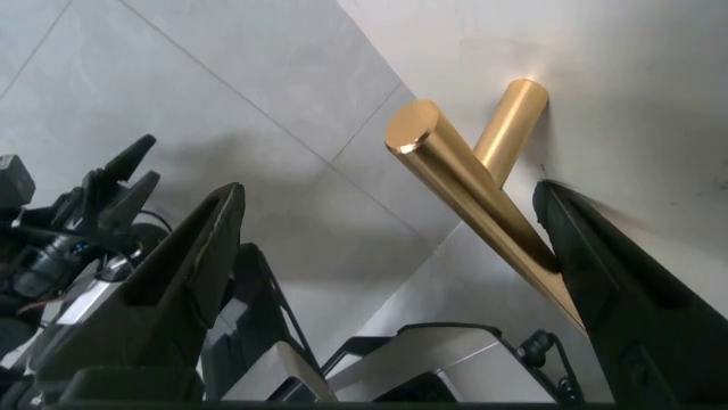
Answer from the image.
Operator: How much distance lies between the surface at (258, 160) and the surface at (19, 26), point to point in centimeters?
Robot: 35.5
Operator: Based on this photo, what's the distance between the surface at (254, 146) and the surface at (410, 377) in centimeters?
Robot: 46.3
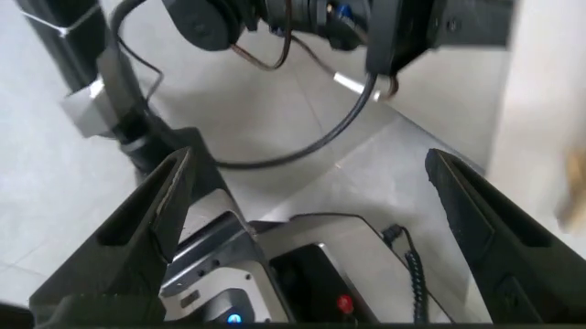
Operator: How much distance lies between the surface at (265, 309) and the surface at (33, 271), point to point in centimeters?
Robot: 73.9
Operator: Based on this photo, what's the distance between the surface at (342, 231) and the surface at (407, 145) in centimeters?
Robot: 47.5
